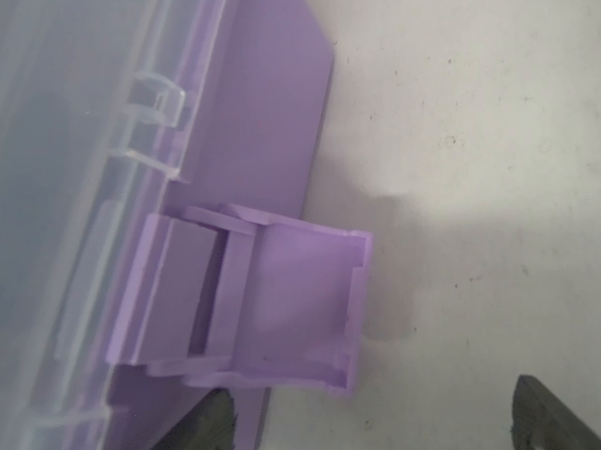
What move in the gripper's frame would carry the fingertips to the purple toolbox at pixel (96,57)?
left 6.0 cm, up 8.3 cm and forward 1.9 cm

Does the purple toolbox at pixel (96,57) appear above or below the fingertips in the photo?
above

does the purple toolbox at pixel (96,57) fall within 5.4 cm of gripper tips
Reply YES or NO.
NO

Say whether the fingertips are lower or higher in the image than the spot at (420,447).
higher

